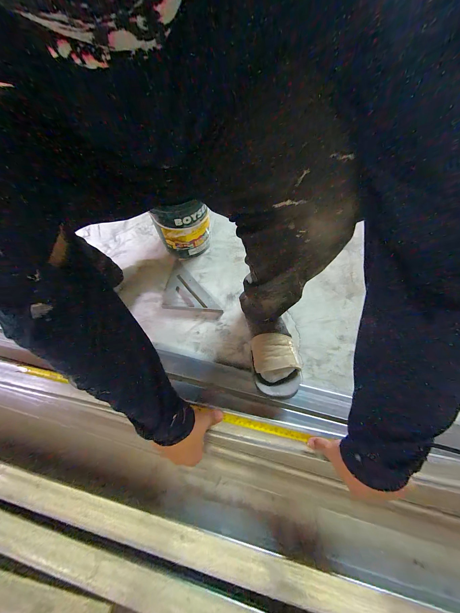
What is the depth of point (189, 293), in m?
0.64
